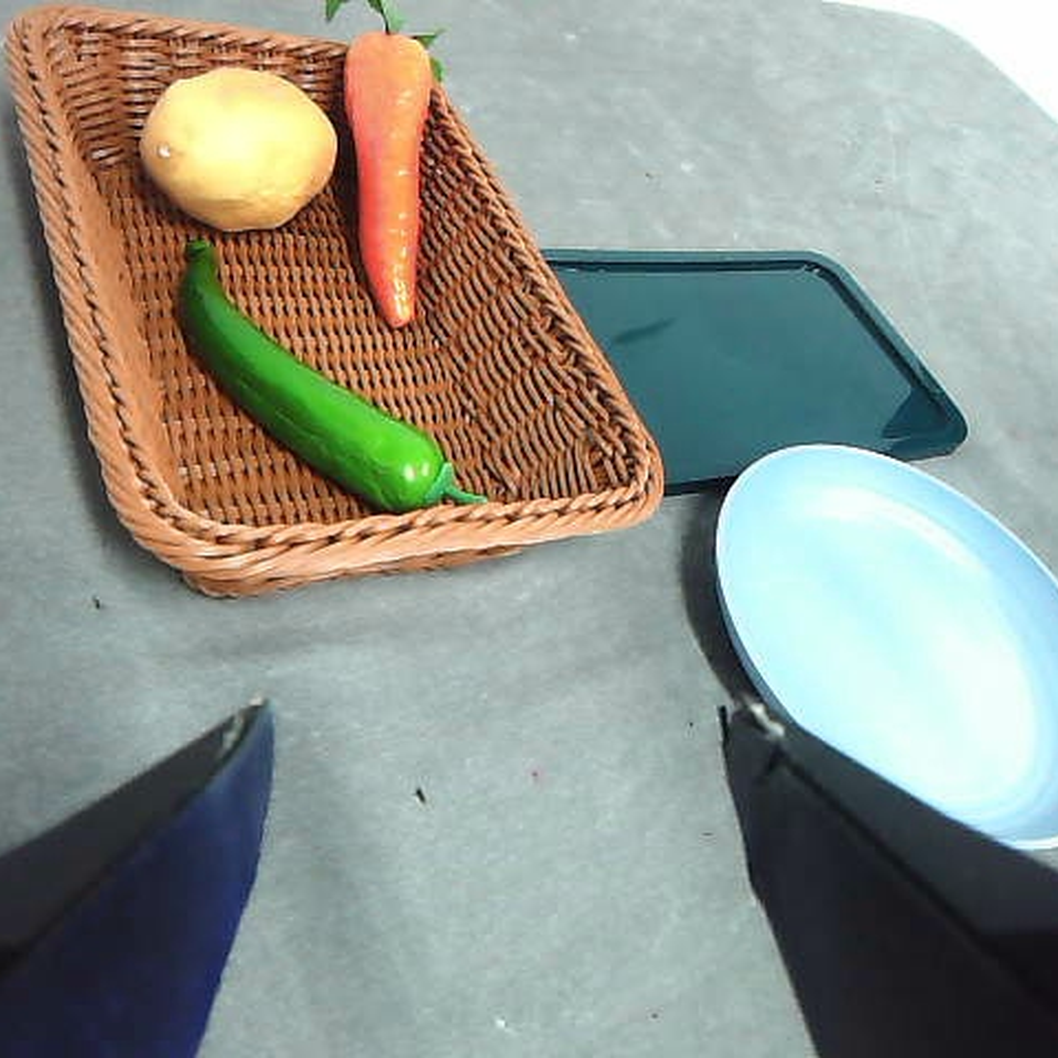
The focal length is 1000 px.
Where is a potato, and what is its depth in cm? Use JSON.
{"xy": [236, 150], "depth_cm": 40.4}
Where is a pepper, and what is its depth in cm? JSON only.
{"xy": [307, 408], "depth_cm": 36.1}
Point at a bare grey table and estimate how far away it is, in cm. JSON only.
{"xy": [446, 728], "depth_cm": 34.4}
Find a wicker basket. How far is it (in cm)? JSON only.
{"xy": [113, 408], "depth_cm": 30.0}
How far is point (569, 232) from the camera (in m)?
0.560
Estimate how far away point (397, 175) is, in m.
0.447
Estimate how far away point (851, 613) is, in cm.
44.8
